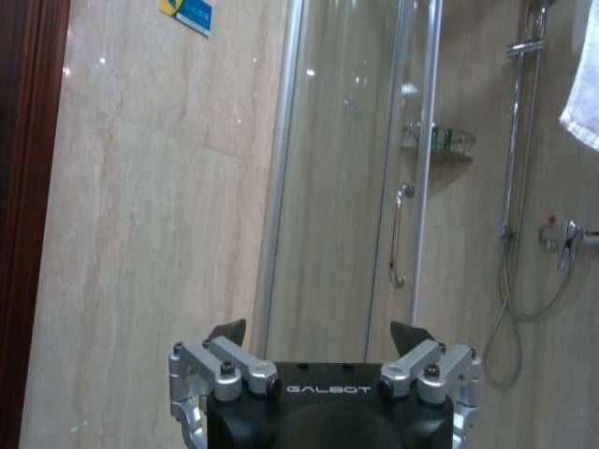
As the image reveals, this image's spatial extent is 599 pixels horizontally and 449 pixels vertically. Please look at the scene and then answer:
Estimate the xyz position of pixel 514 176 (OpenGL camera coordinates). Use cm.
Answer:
(76.3, 14.1, -109.5)

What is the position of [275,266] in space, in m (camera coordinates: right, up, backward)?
(-0.078, -0.079, -0.854)

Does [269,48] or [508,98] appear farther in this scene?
[508,98]

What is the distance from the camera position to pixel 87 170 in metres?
0.611

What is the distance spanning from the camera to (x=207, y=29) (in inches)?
29.37

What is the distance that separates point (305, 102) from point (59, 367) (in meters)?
0.721

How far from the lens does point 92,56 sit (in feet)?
1.995

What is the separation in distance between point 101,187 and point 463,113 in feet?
4.285

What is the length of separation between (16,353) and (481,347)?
1.291 metres

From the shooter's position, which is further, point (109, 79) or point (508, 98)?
point (508, 98)

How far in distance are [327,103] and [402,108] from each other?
23.8cm

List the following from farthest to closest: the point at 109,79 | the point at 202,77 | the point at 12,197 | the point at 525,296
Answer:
the point at 525,296, the point at 202,77, the point at 109,79, the point at 12,197

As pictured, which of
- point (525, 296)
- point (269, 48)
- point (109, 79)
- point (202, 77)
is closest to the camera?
point (109, 79)

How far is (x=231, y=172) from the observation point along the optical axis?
0.801m

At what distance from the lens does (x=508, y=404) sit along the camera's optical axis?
41.45 inches

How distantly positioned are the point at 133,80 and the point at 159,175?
0.518ft

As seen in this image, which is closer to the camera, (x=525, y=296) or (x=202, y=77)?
(x=202, y=77)

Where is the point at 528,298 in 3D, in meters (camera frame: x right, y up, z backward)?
(0.773, -0.182, -1.039)

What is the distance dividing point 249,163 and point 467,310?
3.086 ft

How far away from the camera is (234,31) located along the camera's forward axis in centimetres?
78.9

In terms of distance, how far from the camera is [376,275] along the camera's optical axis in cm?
60.3

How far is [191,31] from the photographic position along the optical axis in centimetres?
72.3

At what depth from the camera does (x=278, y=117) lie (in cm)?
86.9
